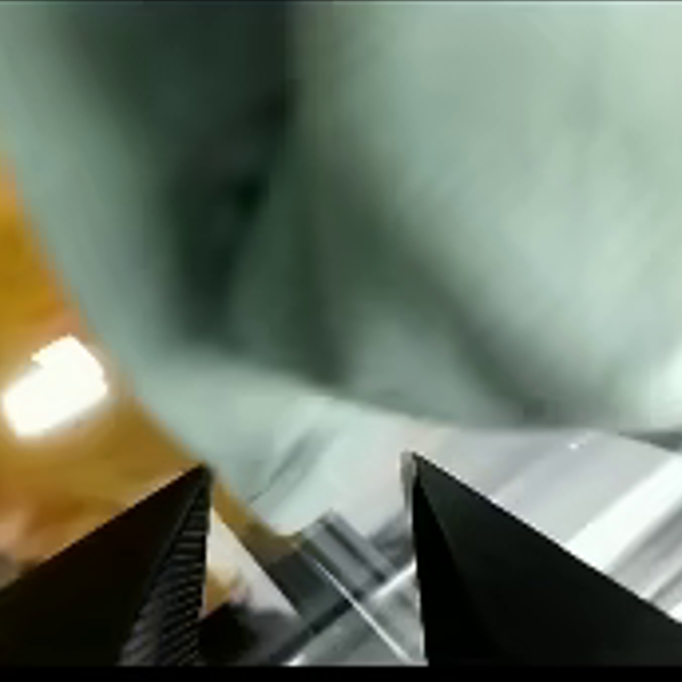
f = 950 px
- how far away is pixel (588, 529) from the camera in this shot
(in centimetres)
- 32.7 cm
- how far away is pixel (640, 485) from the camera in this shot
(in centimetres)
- 33.9 cm
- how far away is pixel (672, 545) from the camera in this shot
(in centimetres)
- 38.8 cm
